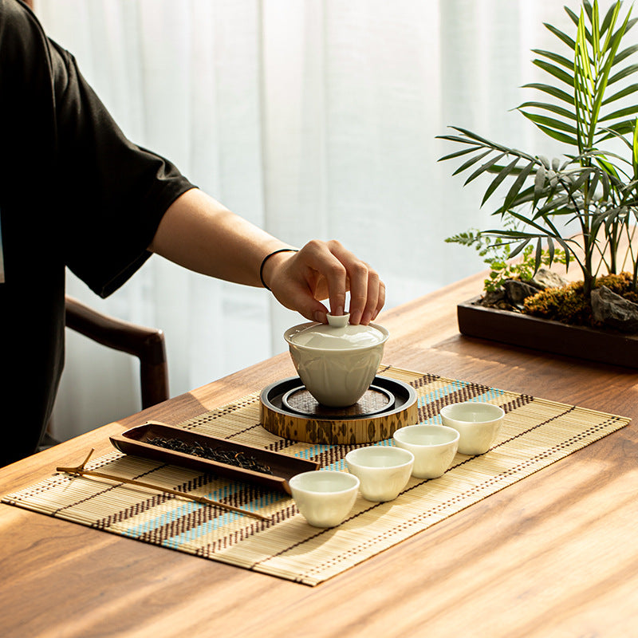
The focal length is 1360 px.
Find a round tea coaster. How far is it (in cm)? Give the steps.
Location: (337, 417)
Edges: (259, 414), (417, 412)
Size in the image = sqrt((417 - 259)**2 + (414 - 412)**2) = 158 px
Actual size ~ 15.8 cm
Distance from the camera = focal length * actual size / size in the image = 1360 * 15.8 / 158 = 136.0 cm
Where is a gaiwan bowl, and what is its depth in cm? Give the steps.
Location: (336, 358)
Edges: (290, 353), (380, 363)
Size in the image = sqrt((380 - 290)**2 + (363 - 353)**2) = 91 px
Actual size ~ 9.0 cm
Distance from the camera = focal length * actual size / size in the image = 1360 * 9.0 / 91 = 134.5 cm
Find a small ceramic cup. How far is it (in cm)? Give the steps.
Location: (324, 496)
Edges: (293, 494), (356, 498)
Size in the image = sqrt((356 - 293)**2 + (498 - 494)**2) = 63 px
Actual size ~ 5.4 cm
Distance from the camera = focal length * actual size / size in the image = 1360 * 5.4 / 63 = 116.6 cm
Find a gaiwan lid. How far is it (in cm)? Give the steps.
Location: (336, 335)
Edges: (284, 335), (387, 334)
Size in the image = sqrt((387 - 284)**2 + (335 - 334)**2) = 103 px
Actual size ~ 10.4 cm
Distance from the camera = focal length * actual size / size in the image = 1360 * 10.4 / 103 = 137.3 cm
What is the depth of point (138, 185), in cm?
165.3
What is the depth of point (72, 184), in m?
1.687
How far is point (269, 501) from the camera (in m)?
1.225
